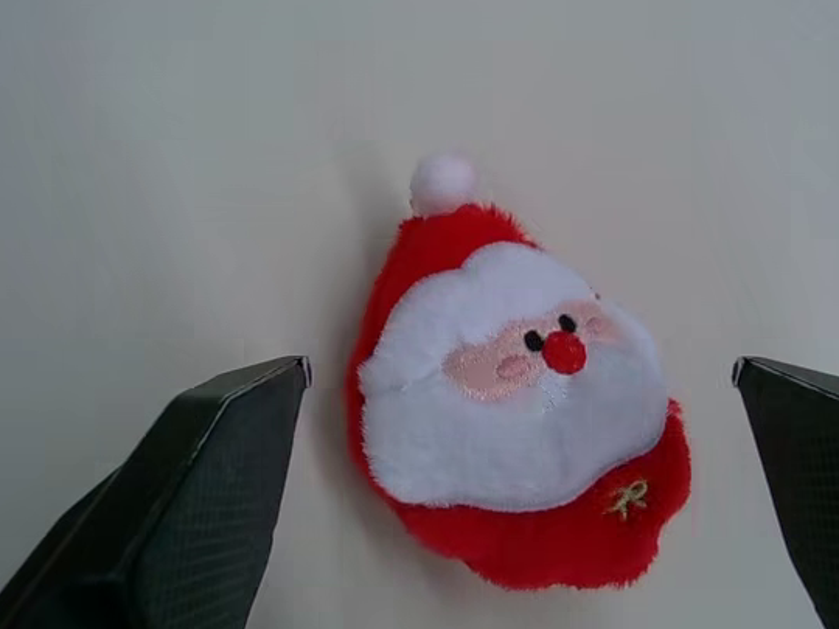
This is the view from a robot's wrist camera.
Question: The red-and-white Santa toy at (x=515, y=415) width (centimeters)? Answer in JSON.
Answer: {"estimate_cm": 7.9}

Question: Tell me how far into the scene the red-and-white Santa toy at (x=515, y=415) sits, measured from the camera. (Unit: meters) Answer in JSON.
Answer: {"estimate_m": 0.114}

